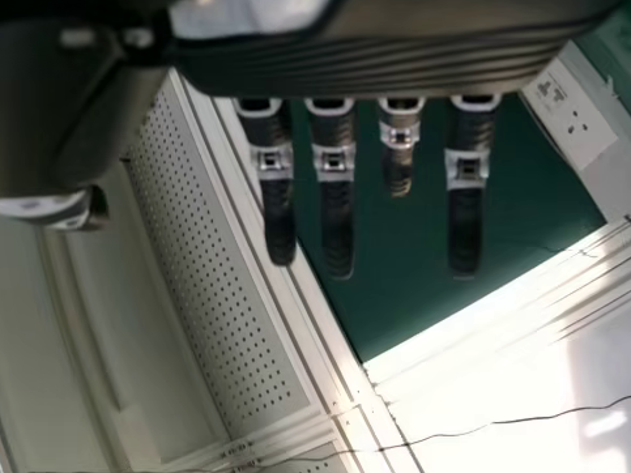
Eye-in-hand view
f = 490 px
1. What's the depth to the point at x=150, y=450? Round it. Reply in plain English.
The point at x=150, y=450 is at a depth of 89 cm.
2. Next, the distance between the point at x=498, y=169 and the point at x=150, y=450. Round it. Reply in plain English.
distance from the point at x=498, y=169 to the point at x=150, y=450 is roughly 82 cm
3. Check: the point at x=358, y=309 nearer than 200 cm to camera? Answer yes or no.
yes
